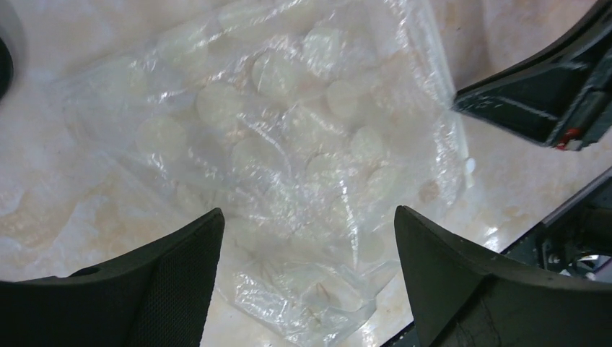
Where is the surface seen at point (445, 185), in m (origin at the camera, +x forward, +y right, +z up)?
(0.315, 0.136, -0.012)

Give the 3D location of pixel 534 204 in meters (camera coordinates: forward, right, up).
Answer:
(0.391, 0.283, -0.039)

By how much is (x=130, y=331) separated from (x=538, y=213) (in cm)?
46.8

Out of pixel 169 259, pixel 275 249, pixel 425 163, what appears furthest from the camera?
pixel 425 163

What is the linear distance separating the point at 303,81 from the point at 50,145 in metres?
0.160

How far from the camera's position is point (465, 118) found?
31.3 centimetres

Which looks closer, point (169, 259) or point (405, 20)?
point (169, 259)

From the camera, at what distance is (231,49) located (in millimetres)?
206

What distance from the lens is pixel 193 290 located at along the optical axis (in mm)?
104

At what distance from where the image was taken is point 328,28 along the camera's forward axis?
0.766 feet

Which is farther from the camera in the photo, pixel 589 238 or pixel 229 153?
pixel 589 238

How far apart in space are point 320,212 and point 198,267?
153 millimetres

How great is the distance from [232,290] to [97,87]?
161mm

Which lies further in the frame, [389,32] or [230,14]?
[389,32]

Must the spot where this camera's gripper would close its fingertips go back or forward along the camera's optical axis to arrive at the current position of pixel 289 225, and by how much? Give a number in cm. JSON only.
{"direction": "forward", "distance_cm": 9.5}

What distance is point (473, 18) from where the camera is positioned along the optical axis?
11.65 inches

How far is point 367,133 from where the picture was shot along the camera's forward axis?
263mm

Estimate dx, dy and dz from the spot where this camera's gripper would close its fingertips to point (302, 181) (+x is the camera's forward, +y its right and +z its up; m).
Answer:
(0.094, -0.007, 0.013)

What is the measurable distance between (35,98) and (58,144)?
26mm

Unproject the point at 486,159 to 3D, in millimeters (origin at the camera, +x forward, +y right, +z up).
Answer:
(336, 189, 15)

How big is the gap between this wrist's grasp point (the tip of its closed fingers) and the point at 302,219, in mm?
101

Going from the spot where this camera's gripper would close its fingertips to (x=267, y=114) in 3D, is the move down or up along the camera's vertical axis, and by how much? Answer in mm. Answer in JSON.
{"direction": "up", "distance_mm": 61}

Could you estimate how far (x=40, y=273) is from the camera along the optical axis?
0.179 m

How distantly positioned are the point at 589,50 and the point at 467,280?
9.04 inches

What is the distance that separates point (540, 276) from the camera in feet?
0.251

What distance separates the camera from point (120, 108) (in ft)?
0.602

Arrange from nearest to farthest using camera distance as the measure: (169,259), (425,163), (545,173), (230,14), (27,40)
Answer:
(169,259), (27,40), (230,14), (425,163), (545,173)
